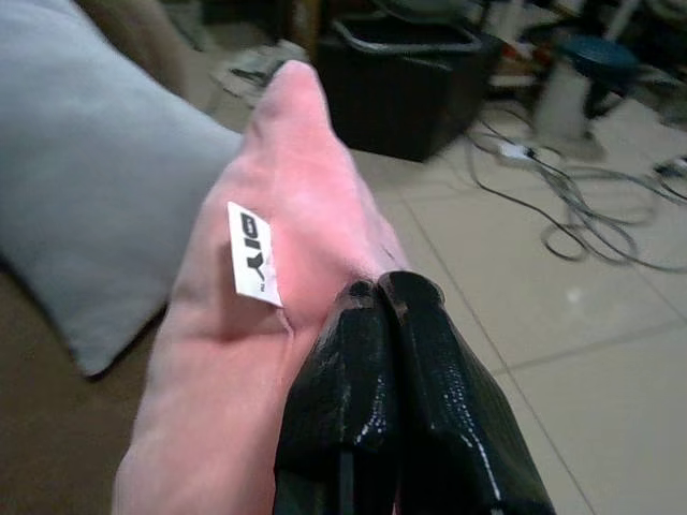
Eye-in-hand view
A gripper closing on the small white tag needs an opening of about 0.012 m.
